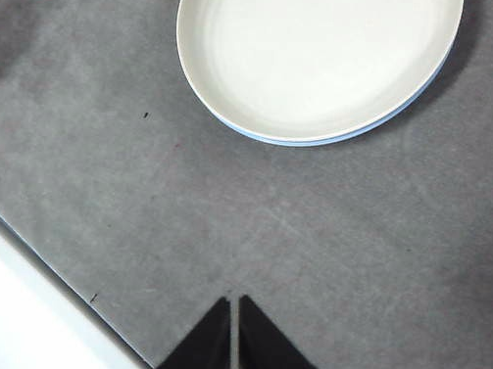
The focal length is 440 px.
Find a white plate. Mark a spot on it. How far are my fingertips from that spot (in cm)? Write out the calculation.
Where the fingertips would meet: at (235, 311), depth ≈ 12.3 cm
White plate: at (301, 59), depth ≈ 33.9 cm
Ahead = object depth − fingertip depth = 33.9 − 12.3 = 21.6 cm
Right of the fingertips ≈ 5.2 cm
Down from the fingertips ≈ -14.2 cm
Distance = √(ahead² + right² + down²) = √(21.6² + 5.2² + (-14.2)²) = 26.4 cm
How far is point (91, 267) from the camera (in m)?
0.363
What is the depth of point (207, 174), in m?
0.351
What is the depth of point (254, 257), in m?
0.325
